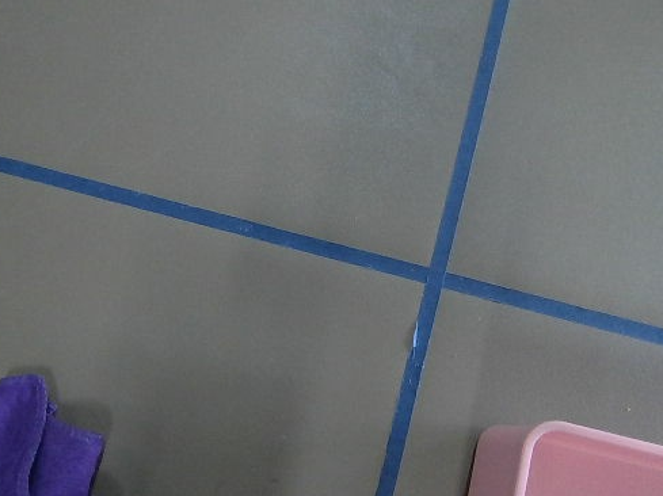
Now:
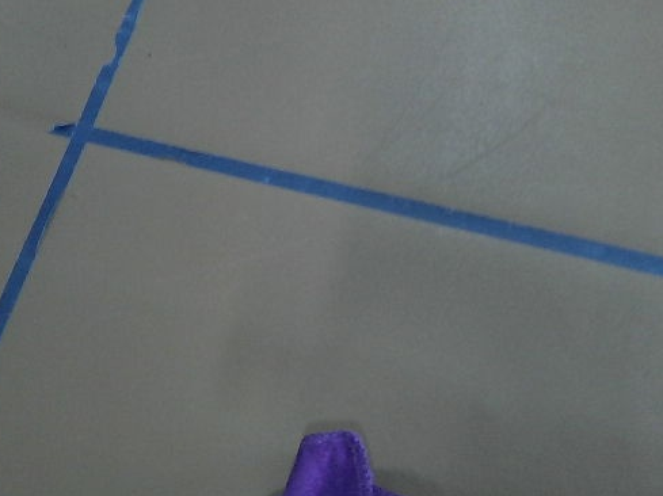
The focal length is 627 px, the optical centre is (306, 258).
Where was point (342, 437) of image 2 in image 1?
[29, 379]
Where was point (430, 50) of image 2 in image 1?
[133, 52]
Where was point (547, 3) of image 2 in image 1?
[234, 13]
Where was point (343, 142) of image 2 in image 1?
[54, 133]
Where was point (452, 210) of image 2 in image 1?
[138, 194]
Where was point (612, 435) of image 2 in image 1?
[241, 372]
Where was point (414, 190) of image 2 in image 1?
[109, 176]
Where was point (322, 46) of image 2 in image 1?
[41, 44]
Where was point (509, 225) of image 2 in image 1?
[182, 207]
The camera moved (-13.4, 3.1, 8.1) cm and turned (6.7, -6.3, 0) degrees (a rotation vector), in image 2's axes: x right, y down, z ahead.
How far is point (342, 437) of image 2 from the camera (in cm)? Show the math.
Same point in image 1: (29, 379)
Lens distortion: small
Corrected for the turn = (29, 379) rotated by (-6.7, 6.3, 0) degrees = (101, 450)
Parallax in x = 101 − 342 = -241 px
Pixels from centre = 101 − 306 = -205 px
Depth = (focal length × move right − pixels from centre × move ahead) / parallax = (627 × (-13.4) − (-205) × 8.1) / (-241) = (-8401.8 − (-1660.5)) / (-241) = -6741.3 / (-241) = 28.0 cm
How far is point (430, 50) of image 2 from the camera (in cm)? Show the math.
Same point in image 1: (133, 52)
Lens distortion: small
Corrected for the turn = (133, 52) rotated by (-6.7, 6.3, 0) degrees = (209, 134)
Parallax in x = 209 − 430 = -221 px
Pixels from centre = 209 − 306 = -97 px
Depth = (focal length × move right − pixels from centre × move ahead) / parallax = (627 × (-13.4) − (-97) × 8.1) / (-221) = (-8401.8 − (-785.7)) / (-221) = -7616.1 / (-221) = 34.5 cm
